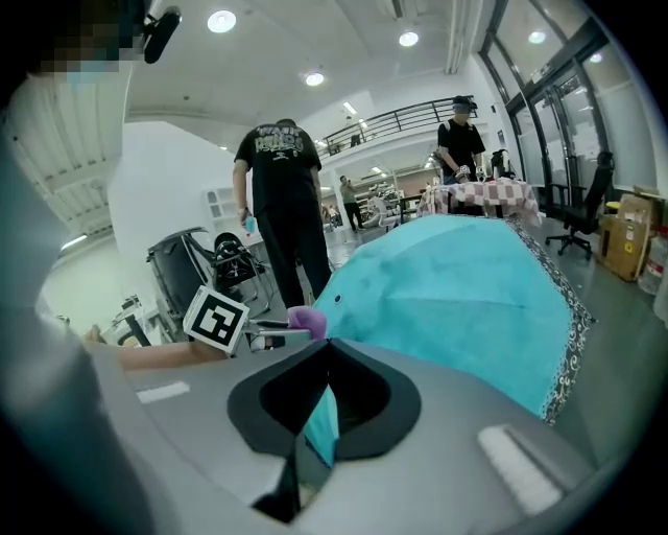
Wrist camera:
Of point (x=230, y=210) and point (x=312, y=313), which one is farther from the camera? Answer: point (x=230, y=210)
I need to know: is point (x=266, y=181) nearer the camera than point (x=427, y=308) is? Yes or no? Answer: no
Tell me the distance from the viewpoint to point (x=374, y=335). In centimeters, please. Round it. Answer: 29
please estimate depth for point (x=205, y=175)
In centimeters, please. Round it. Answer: 254
